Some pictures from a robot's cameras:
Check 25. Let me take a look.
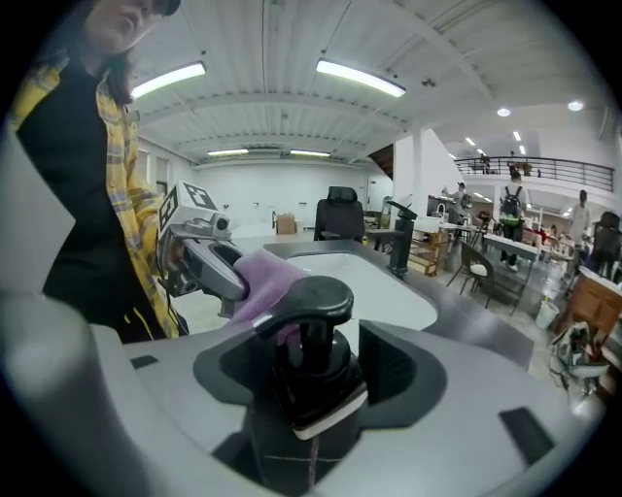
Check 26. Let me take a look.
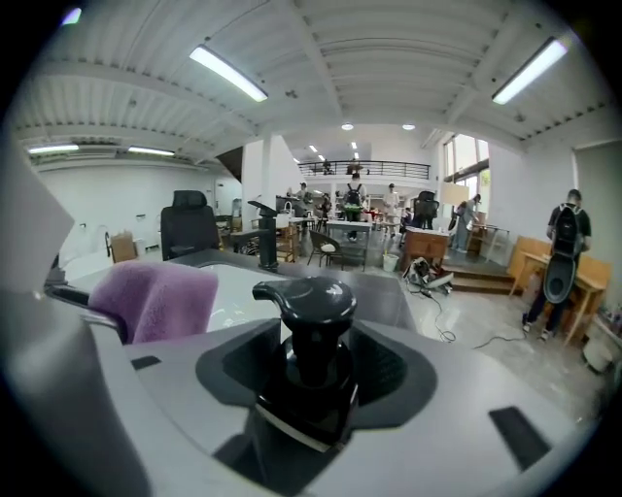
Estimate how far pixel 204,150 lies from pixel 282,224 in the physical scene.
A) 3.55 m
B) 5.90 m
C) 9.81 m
A
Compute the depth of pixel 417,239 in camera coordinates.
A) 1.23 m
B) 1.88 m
B
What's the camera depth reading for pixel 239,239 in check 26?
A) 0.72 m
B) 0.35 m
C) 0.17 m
B
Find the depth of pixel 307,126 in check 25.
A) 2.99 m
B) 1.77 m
A
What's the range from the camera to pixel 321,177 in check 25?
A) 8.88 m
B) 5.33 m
B
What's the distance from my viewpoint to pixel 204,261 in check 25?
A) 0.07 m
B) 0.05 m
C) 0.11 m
C
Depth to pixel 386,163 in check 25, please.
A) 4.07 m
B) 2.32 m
A
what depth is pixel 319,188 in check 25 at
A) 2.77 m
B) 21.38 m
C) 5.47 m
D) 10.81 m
C
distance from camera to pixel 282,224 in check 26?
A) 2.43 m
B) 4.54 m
A
